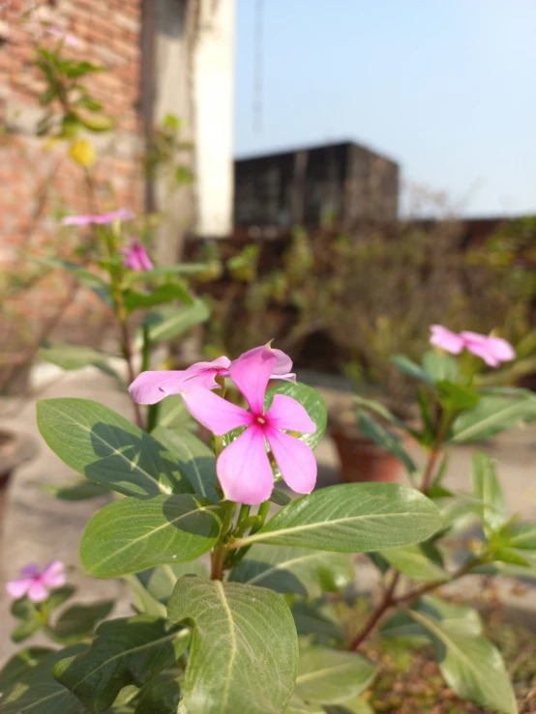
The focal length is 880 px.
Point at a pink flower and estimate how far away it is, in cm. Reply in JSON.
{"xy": [196, 378], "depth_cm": 26.1}
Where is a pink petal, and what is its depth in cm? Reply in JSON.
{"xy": [246, 469], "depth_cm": 24.5}
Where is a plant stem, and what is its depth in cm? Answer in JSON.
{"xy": [435, 451], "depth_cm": 43.0}
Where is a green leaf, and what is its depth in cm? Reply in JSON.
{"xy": [353, 520], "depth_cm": 27.8}
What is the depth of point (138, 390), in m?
0.260
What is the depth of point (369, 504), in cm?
28.1
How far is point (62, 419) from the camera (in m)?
0.279
